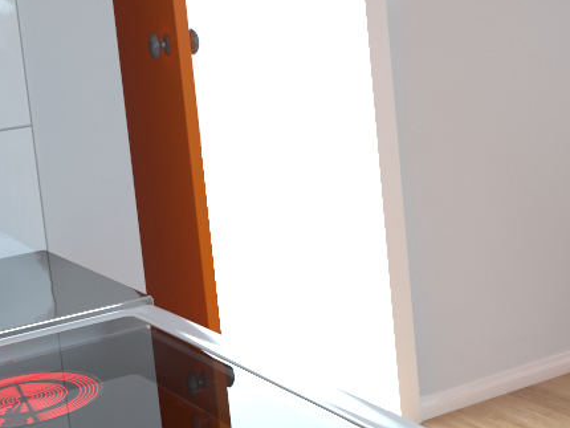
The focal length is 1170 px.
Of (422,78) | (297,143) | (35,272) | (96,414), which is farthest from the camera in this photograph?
(297,143)

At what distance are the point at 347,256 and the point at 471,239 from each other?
6.49 metres

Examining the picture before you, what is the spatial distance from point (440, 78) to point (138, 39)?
143cm

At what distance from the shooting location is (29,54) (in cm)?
161

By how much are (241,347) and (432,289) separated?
2.11 m

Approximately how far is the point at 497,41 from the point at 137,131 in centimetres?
155

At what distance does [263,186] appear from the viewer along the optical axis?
13424mm

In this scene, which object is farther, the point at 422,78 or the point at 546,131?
the point at 546,131

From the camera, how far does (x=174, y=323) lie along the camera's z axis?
1237mm

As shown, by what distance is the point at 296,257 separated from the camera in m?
9.85

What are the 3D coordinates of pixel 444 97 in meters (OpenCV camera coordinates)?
(0.43, -0.31, 3.15)

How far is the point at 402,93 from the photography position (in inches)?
121

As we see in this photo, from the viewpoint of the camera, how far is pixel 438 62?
10.2 feet

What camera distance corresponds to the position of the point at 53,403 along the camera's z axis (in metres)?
1.02

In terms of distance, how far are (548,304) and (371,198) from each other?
869 cm

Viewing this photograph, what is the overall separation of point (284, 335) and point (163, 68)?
606 centimetres

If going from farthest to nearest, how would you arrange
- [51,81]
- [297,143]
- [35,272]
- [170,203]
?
[297,143] → [170,203] → [51,81] → [35,272]

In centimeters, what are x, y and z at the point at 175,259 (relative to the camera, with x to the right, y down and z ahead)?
(-17, 7, 188)

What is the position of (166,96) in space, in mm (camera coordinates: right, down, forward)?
(-182, -181, 1790)

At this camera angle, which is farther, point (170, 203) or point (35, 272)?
point (170, 203)

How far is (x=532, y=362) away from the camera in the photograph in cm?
341

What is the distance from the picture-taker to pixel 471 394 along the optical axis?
3.29 meters

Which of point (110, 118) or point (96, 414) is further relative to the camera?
point (110, 118)
